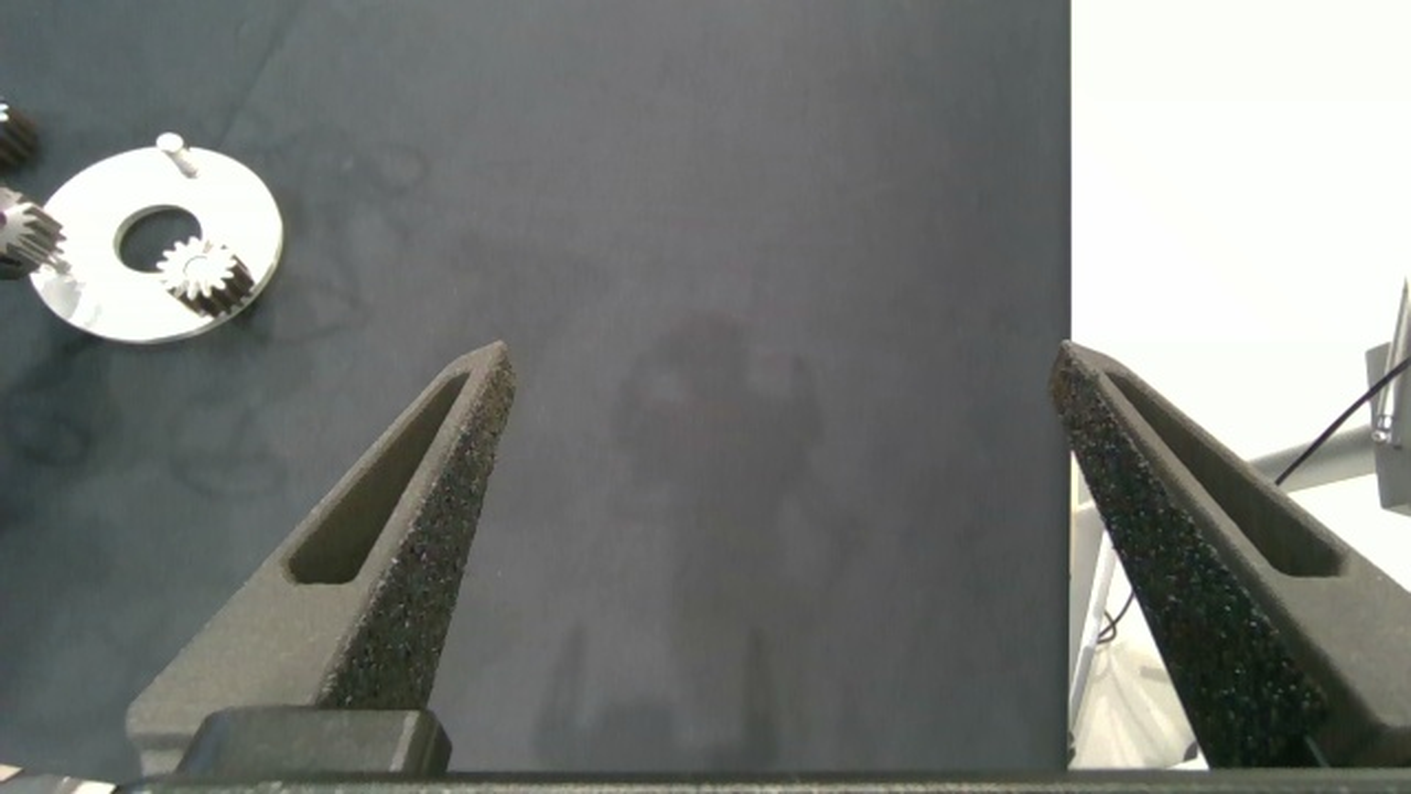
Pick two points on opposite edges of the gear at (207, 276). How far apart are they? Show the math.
Real size ≈ 3.9 cm
Edges: (183, 301), (232, 252)
Size in pixels = √((232 - 183)² + (301 - 252)²) = 69 px
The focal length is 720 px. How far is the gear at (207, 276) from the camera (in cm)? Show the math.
Distance from the camera = focal length × real size / size in pixels = 720 × 3.9 / 69 = 40.7 cm
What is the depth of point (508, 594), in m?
0.417
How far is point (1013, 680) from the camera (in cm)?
43.9
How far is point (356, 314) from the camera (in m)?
0.461
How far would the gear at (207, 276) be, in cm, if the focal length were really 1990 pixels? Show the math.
Distance from the camera = focal length × real size / size in pixels = 1990 × 3.9 / 69 = 112.5 cm
